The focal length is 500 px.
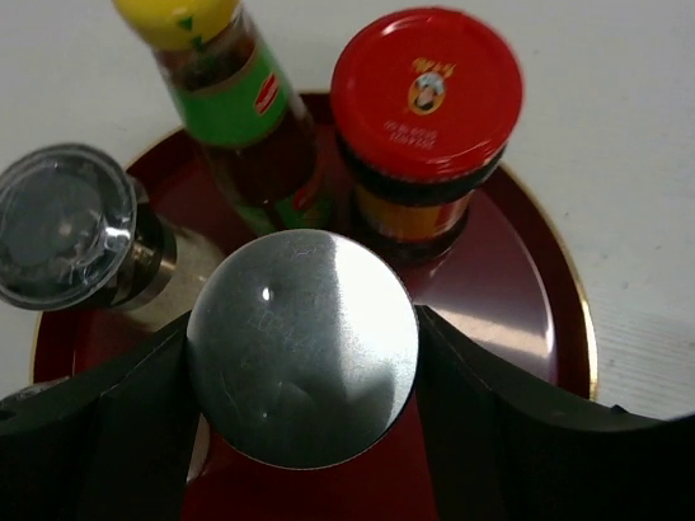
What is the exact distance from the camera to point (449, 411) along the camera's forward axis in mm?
104

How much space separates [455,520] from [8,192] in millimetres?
178

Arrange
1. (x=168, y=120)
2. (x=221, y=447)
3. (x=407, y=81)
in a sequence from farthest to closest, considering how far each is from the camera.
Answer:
(x=168, y=120) → (x=221, y=447) → (x=407, y=81)

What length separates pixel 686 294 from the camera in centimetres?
28.3

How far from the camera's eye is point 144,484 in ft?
0.31

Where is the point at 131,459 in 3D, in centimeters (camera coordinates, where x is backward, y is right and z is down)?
(-9.0, -4.0, 3.6)

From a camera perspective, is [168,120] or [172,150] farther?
[168,120]

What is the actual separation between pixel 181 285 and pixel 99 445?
0.16 metres

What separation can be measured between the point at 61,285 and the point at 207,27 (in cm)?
9.9

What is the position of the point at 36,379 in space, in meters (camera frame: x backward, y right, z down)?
(-0.269, -0.173, 0.066)

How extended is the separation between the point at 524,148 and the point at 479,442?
262 millimetres

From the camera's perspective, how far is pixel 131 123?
0.33 metres

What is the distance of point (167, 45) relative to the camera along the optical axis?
129 mm

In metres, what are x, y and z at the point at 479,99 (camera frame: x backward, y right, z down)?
(-0.168, 0.044, -0.054)

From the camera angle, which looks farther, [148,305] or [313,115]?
[313,115]

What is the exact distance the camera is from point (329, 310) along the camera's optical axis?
0.12 metres

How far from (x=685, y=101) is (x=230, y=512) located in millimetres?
360

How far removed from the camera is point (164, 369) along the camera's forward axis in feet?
0.35

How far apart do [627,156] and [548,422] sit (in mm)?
291

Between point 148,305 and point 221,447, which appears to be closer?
point 148,305

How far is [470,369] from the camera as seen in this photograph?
95 mm

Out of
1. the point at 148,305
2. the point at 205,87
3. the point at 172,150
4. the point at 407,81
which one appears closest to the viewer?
the point at 205,87

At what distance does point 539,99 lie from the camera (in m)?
0.32
